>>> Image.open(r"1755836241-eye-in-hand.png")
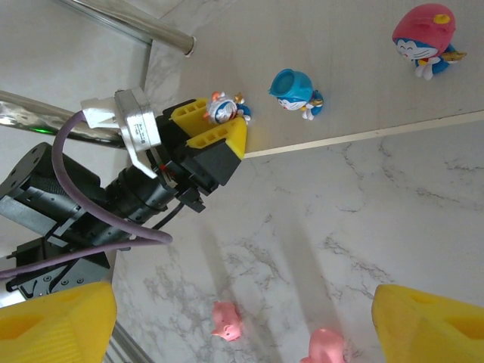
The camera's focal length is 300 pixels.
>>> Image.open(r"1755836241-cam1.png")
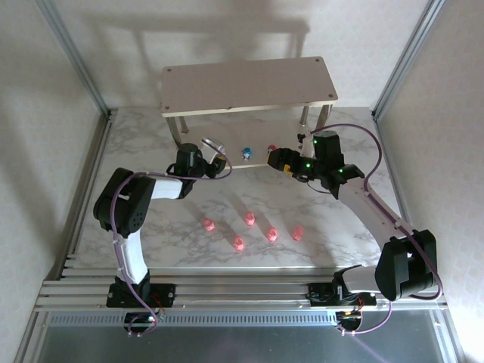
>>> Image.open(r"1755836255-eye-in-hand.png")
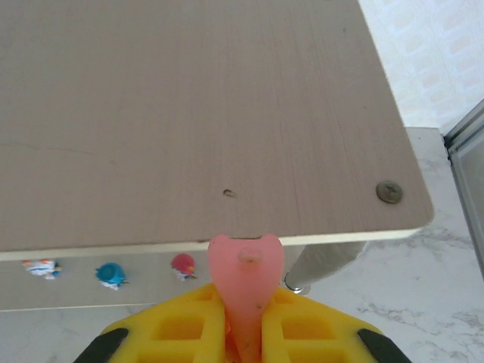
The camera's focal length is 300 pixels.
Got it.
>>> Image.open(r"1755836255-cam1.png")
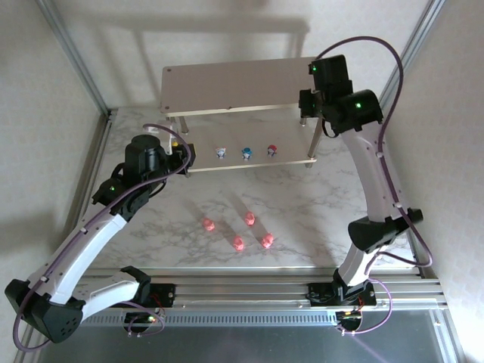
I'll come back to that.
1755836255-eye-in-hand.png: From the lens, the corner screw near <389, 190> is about 14.3 cm away.
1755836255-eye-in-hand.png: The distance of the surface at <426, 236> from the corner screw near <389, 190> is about 43.1 cm.
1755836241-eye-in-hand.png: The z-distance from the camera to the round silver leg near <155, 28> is 39.2 cm.
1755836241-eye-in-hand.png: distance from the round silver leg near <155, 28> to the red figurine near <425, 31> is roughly 34.2 cm
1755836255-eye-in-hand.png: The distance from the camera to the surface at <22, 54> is 18.6 cm.
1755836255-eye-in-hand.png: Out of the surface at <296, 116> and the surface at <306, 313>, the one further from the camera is the surface at <296, 116>.
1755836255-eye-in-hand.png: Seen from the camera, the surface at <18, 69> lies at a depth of 18.0 cm.
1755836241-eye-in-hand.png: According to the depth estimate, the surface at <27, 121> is 29.9 cm from the camera.
